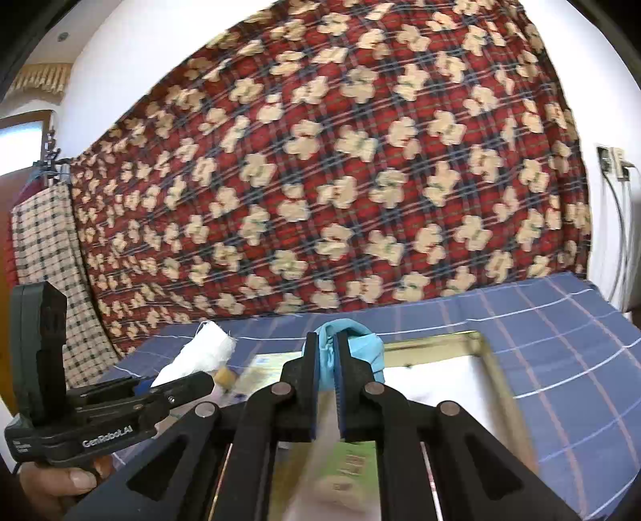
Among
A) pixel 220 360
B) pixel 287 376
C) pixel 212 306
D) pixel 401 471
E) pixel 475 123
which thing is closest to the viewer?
pixel 401 471

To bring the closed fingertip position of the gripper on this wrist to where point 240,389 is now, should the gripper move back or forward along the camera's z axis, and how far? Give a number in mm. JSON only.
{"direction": "forward", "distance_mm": 133}

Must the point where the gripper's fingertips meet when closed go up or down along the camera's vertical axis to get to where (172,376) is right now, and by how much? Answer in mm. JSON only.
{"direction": "down", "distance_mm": 37}

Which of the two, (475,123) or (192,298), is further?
(192,298)

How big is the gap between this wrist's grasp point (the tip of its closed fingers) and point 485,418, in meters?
0.20

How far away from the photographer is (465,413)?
61 millimetres

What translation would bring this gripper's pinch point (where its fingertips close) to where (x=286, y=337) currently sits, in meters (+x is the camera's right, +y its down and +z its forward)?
(-0.074, 0.085, 0.341)

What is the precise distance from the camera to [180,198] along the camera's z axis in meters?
0.49

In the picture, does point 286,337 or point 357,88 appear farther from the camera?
point 286,337

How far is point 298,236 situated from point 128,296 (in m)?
0.76

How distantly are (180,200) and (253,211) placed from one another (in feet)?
0.67

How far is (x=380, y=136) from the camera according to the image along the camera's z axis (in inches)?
15.14

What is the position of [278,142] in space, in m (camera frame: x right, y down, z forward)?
(-0.085, -0.251, 0.410)

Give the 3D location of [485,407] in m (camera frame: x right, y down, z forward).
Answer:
(0.170, 0.138, 0.190)

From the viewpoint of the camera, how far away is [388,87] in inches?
13.57

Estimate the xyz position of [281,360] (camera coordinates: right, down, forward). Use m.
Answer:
(-0.056, 0.110, 0.305)

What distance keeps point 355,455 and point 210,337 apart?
0.507 ft

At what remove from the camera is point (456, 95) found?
0.32m

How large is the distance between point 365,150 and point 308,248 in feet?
0.72

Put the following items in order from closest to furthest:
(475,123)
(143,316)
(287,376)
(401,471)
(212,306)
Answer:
(401,471) < (287,376) < (475,123) < (212,306) < (143,316)

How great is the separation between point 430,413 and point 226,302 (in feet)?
1.92

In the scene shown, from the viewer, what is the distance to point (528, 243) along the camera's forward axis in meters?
0.38

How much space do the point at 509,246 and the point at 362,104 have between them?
15.67 inches

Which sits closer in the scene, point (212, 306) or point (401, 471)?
point (401, 471)

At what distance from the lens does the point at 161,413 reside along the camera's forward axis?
0.10 meters

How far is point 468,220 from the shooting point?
40.5cm

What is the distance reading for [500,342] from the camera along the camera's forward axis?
282mm
